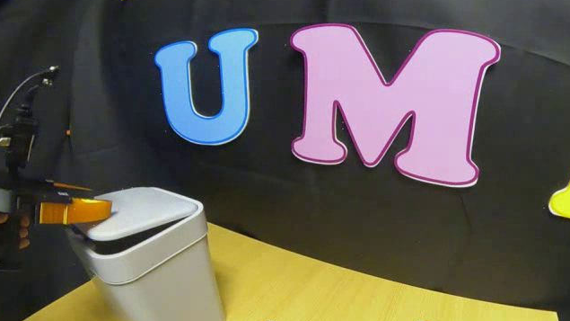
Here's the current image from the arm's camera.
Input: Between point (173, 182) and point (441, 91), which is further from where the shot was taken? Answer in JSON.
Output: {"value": "point (173, 182)"}
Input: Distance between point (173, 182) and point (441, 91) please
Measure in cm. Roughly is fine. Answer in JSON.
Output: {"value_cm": 81}
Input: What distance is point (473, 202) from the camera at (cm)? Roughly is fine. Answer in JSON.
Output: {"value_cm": 42}
